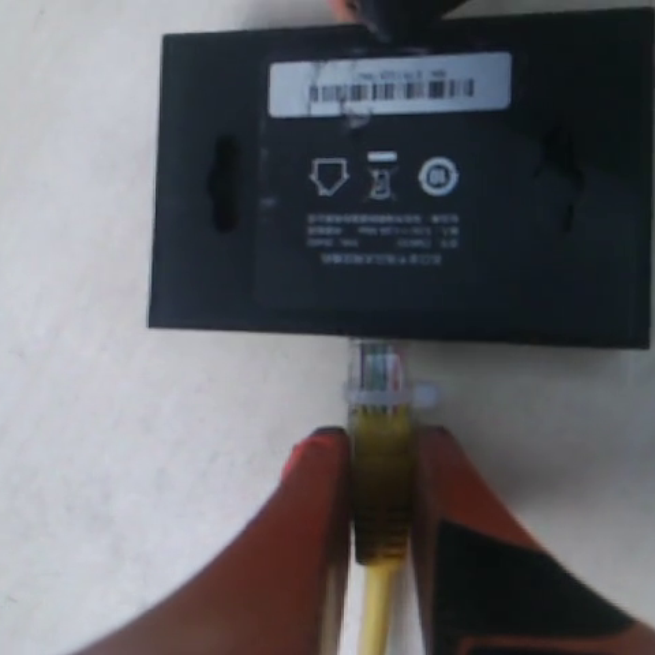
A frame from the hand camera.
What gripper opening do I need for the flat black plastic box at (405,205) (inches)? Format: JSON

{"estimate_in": 1.9}

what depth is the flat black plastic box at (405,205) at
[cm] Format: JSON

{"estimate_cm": 10.7}

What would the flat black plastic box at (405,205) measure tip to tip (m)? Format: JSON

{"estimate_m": 0.080}

